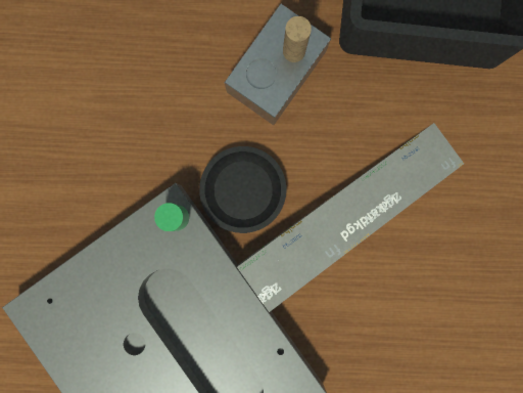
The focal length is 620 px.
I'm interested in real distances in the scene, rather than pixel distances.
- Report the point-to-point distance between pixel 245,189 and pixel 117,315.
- Approx. 145 millimetres
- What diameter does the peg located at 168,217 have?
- Approx. 21 millimetres
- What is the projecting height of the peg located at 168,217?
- Approx. 40 millimetres
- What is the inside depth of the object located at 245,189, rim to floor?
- Approx. 10 millimetres
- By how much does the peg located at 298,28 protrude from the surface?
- Approx. 56 millimetres
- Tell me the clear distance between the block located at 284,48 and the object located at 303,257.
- Approx. 78 millimetres
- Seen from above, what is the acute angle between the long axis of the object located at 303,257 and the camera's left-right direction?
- Approx. 36°
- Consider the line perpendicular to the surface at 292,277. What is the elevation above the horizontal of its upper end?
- Approx. 79°
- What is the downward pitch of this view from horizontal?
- Approx. 87°
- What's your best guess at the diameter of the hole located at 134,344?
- Approx. 18 millimetres
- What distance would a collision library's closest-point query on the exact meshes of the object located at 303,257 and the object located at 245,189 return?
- Approx. 12 millimetres
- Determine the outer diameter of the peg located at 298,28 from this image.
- Approx. 18 millimetres
